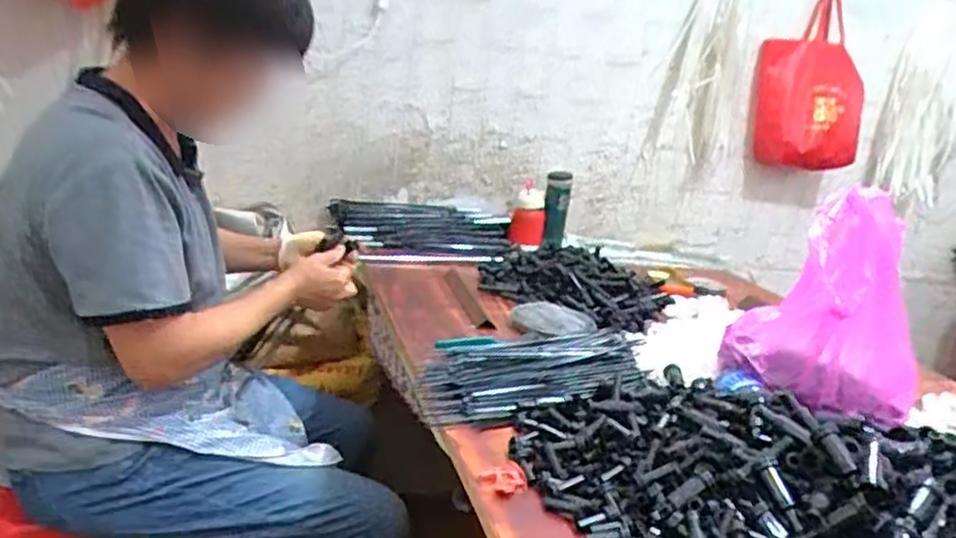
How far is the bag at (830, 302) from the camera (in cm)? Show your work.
Edge pixels: (853, 186), (853, 416)
Physical span ≈ 28.6 cm
Span in pixels = 416 - 186 = 230 px
Focal length ≈ 700 px
Distance = focal length * physical span / span in pixels = 700 * 28.6 / 230 = 87.0 cm
